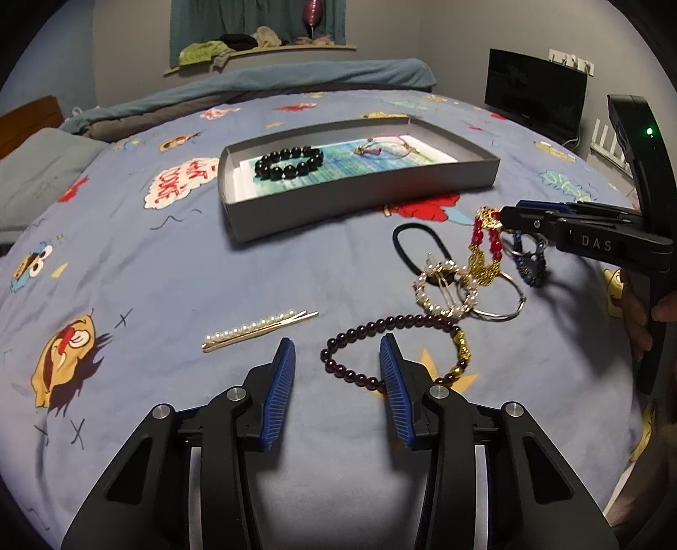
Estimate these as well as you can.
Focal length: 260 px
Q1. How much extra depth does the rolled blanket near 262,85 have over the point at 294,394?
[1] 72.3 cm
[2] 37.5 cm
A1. [1]

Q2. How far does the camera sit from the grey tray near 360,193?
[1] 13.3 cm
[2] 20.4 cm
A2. [2]

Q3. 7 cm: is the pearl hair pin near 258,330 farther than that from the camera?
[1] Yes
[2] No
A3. [1]

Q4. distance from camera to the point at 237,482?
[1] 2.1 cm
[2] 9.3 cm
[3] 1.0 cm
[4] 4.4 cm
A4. [4]

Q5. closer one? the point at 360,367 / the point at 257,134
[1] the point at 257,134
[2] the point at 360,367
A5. [2]

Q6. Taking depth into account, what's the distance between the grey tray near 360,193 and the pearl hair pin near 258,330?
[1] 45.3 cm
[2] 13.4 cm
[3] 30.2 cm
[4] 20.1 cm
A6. [2]

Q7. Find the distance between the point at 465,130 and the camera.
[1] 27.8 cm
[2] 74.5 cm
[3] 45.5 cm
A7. [3]

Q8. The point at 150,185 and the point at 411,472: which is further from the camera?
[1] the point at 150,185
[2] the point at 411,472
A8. [1]

